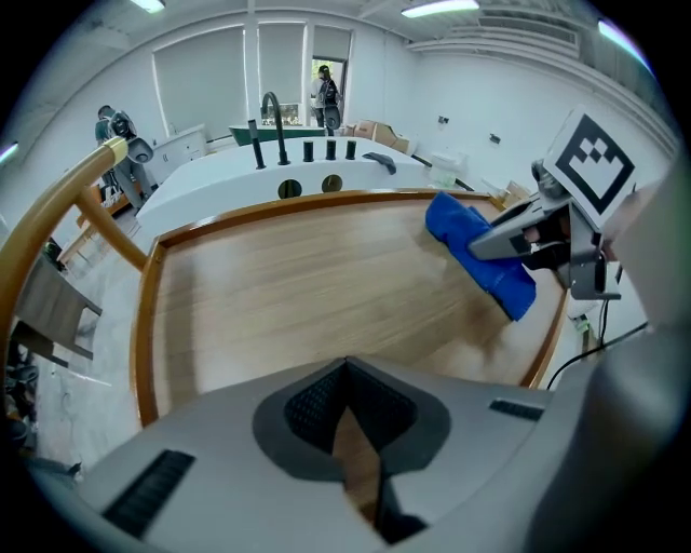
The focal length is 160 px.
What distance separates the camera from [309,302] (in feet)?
0.42

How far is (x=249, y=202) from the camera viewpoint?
585 mm

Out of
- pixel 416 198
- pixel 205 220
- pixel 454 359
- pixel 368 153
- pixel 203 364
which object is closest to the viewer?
pixel 203 364

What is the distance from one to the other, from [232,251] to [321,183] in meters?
0.66

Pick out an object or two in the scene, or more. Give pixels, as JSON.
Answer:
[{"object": "cloth", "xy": [504, 283]}]

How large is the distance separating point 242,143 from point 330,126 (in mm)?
1694

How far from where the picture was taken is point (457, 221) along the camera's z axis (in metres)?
0.16

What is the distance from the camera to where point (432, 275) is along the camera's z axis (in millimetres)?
157

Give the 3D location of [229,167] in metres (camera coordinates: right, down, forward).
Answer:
(-0.508, -0.485, 0.547)

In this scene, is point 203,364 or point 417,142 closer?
point 203,364

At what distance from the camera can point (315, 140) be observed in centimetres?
87.5

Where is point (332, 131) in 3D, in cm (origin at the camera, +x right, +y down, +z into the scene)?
(-24.2, -273.2, 241.9)

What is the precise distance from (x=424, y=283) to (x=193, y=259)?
0.24m

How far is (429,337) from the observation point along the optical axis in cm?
12.3

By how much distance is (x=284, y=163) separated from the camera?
0.55 metres

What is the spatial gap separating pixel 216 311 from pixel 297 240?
3.92 inches

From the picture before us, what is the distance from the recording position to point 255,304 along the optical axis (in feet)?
0.40

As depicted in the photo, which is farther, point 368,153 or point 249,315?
point 368,153
